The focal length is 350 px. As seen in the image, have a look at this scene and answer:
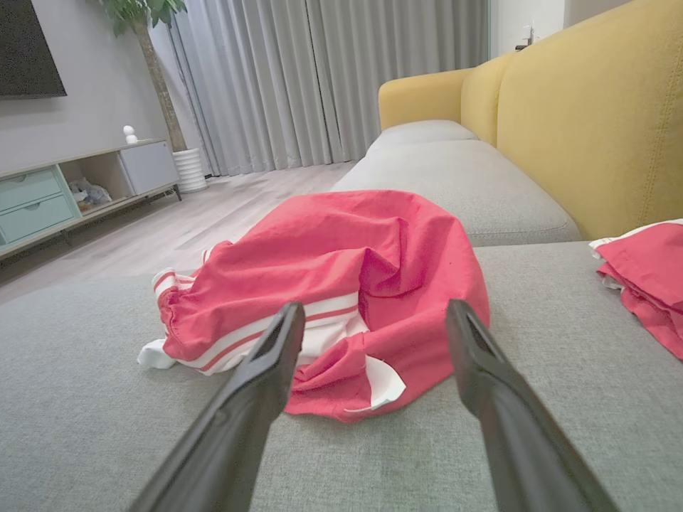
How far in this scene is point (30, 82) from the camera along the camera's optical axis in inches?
88.56

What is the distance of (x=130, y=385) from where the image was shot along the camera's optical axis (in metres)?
0.278

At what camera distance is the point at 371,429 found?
0.200 meters

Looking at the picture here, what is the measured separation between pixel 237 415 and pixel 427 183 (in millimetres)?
783

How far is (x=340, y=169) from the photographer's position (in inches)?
132.98

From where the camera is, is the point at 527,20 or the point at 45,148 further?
the point at 45,148

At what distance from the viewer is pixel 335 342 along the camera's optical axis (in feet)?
0.771

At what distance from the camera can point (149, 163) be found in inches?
108.98

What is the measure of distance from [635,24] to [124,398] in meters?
0.802

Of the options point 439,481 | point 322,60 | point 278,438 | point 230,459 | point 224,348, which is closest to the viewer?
point 230,459

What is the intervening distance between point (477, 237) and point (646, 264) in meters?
0.328

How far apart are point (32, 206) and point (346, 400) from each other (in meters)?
2.412

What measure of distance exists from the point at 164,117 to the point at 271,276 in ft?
12.370

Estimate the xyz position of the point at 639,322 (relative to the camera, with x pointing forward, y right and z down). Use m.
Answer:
(0.244, 0.229, 0.050)

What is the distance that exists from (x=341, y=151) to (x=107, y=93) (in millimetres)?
2013

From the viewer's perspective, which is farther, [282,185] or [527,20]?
[282,185]

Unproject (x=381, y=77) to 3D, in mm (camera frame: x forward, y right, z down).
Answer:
(3426, 387, -1692)

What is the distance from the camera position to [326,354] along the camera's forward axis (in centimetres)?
22.4

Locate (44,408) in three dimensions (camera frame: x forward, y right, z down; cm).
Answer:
(27.2, -23.0, 11.8)

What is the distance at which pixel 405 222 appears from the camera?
31.0 centimetres

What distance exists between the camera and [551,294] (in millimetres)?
296

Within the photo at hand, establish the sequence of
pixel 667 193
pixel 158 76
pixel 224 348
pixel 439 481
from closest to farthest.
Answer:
1. pixel 439 481
2. pixel 224 348
3. pixel 667 193
4. pixel 158 76

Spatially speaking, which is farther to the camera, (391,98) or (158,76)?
(158,76)
